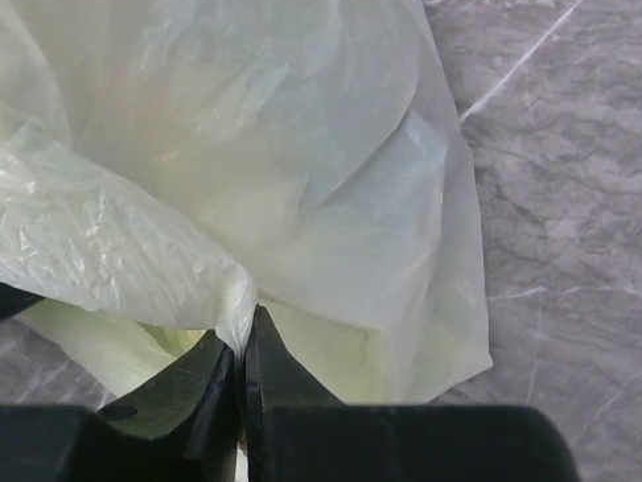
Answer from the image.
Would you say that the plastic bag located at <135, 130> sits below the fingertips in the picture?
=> No.
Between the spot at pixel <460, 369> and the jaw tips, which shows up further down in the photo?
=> The spot at pixel <460, 369>.
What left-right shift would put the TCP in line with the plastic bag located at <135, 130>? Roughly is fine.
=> Left 6 cm.
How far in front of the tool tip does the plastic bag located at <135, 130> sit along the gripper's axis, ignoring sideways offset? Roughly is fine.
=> 12 cm.
